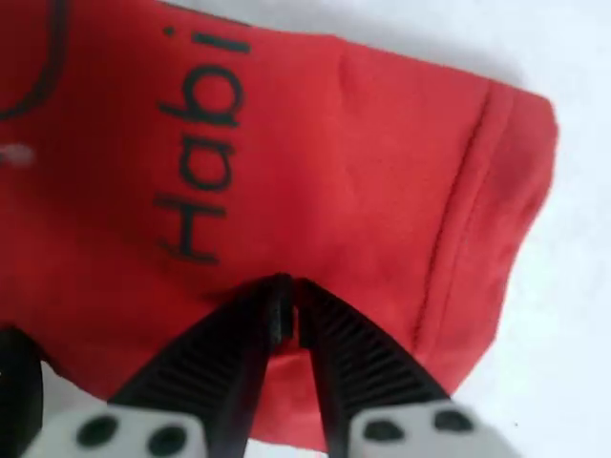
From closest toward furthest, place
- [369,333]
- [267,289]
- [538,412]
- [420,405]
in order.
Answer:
1. [420,405]
2. [369,333]
3. [267,289]
4. [538,412]

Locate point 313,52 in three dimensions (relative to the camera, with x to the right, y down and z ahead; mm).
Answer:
(0, -42, 102)

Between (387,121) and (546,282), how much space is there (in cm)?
8.3

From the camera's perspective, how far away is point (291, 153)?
0.11 meters

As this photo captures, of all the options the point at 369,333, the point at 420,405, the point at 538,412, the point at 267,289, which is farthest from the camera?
the point at 538,412

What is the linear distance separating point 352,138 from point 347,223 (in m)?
0.03

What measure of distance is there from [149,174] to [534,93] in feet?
0.34

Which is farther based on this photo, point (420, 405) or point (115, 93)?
point (115, 93)

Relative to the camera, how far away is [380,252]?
0.421 feet

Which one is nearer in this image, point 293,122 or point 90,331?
point 293,122

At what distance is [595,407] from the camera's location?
180 mm

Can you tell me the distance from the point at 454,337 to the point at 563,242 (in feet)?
0.15

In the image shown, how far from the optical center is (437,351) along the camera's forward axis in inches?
5.58

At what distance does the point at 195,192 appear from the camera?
0.392ft

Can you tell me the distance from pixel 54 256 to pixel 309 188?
0.265ft

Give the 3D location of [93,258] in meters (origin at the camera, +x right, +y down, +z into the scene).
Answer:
(-0.067, 0.009, 0.131)

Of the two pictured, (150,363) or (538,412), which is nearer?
(150,363)

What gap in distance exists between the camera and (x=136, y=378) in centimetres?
8.8

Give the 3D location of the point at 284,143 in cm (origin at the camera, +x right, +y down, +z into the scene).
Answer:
(-0.8, -2.2, 11.2)

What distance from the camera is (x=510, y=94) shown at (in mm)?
109

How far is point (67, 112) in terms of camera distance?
11.0 centimetres

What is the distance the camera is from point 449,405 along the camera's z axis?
0.08m

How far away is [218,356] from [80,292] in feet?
0.21
